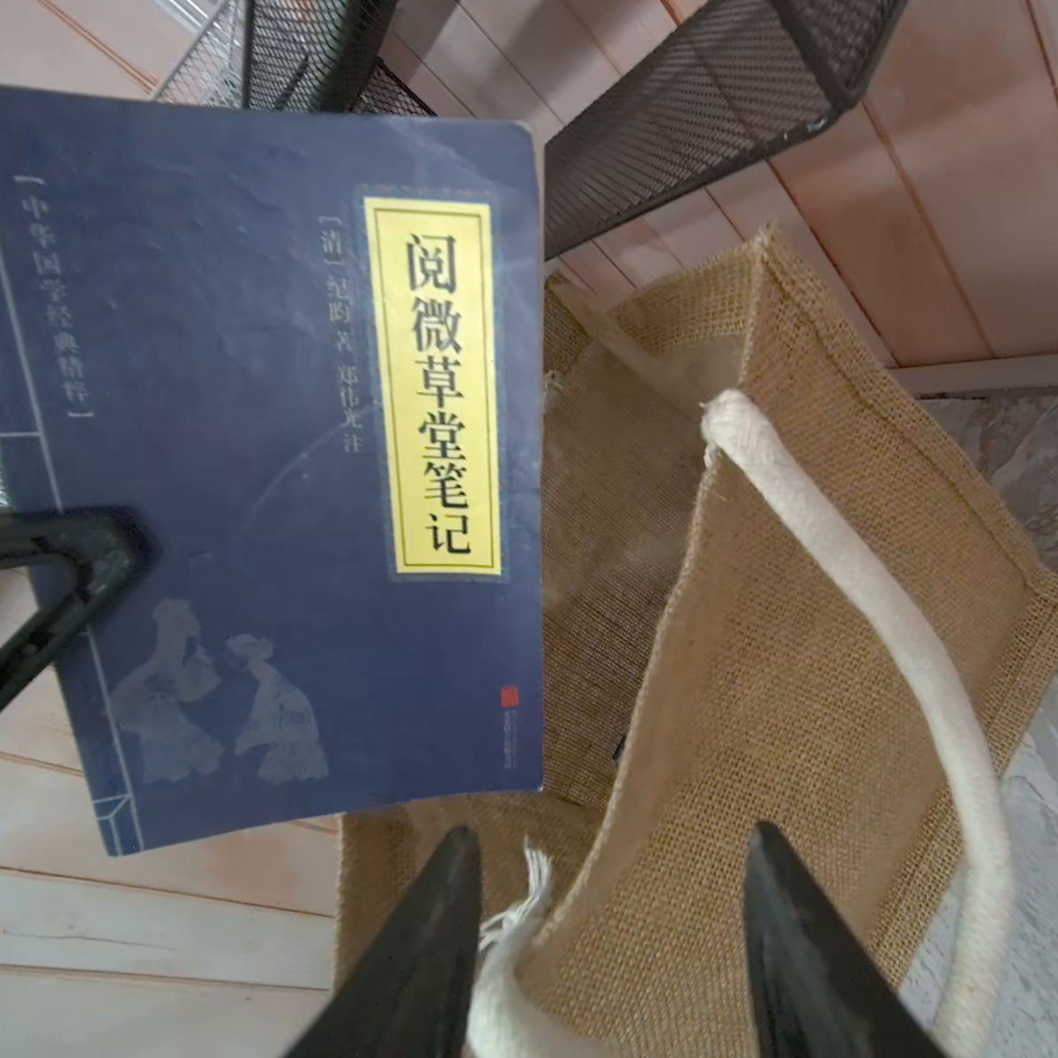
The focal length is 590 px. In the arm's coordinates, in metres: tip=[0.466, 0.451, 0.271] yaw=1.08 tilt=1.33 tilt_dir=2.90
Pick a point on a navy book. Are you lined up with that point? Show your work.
Navy book: pixel (242, 440)
Going straight down, the gripper lands at: (966, 972)
Offset right in the image ≈ -0.050 m
Offset up in the image ≈ 0.078 m
Image right, in the arm's axes = (cos(yaw), sin(yaw)) = (cos(1.08), sin(1.08)) = (0.471, 0.882)
Image up, in the arm's axes = (-sin(yaw), cos(yaw)) = (-0.882, 0.471)
Move = offset right × image right + offset up × image up = -0.050 × (0.471, 0.882) + 0.078 × (-0.882, 0.471) = (-0.092, -0.007) m
Target = tip + move = (0.466, 0.451) + (-0.092, -0.007) = (0.374, 0.444) m
Length of the move = √((-0.092)² + (-0.007)²) = 0.092 m
Lined up (within 0.02 m)? 0.092 ≥ 0.02, so no
